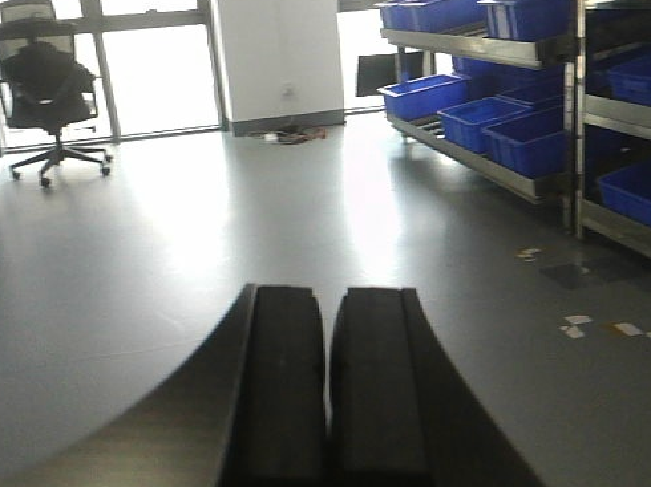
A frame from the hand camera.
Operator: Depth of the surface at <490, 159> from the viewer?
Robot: About 2.94 m
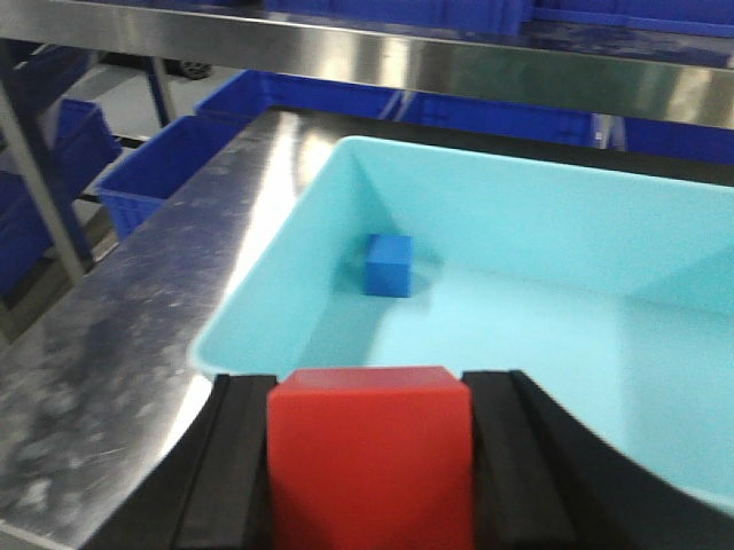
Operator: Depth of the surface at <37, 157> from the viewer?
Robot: About 0.90 m
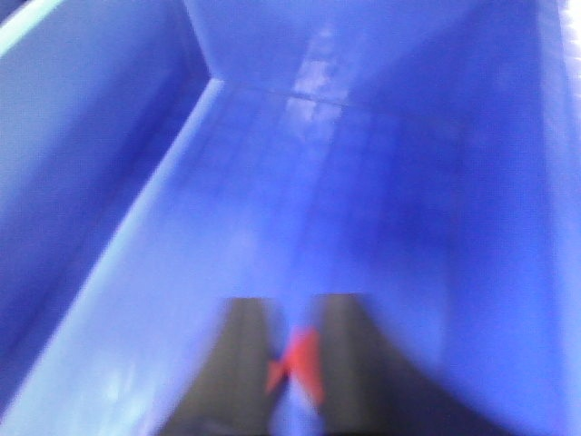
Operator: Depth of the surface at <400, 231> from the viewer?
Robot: About 0.42 m
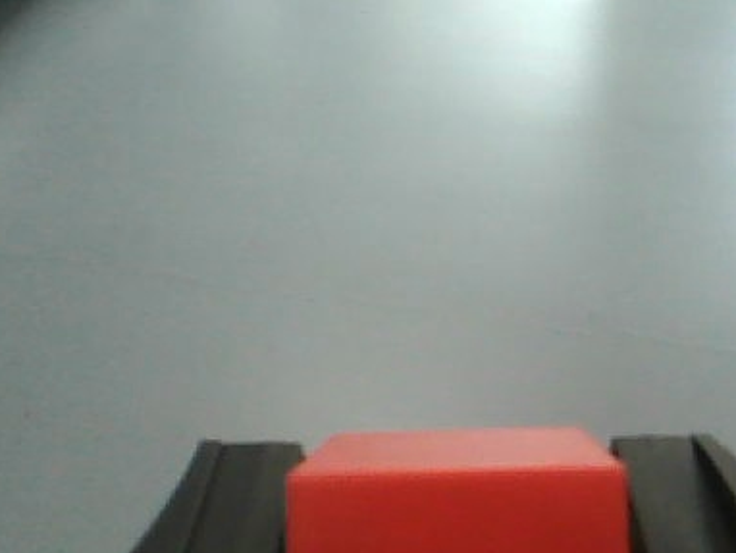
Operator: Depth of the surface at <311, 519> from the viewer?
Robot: About 0.10 m
